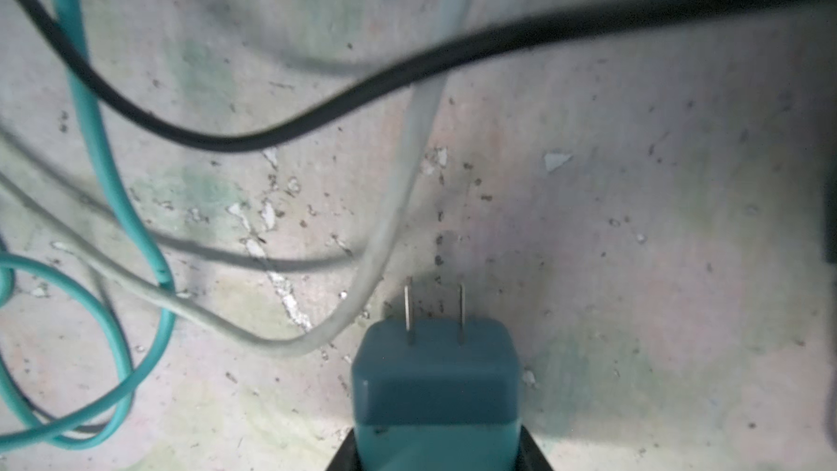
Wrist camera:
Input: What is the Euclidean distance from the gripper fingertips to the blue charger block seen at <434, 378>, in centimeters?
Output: 3.4
